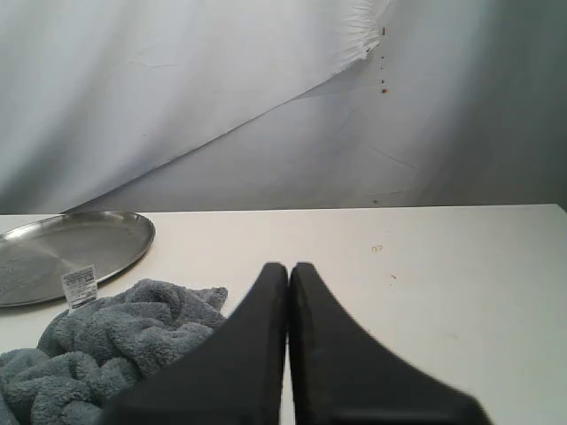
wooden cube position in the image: No wooden cube in view
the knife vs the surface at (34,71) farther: Not in view
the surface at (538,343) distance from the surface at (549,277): 12.7 cm
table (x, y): (376,248)
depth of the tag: 43.2 cm
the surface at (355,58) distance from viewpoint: 85.4 cm
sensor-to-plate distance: 62.9 cm
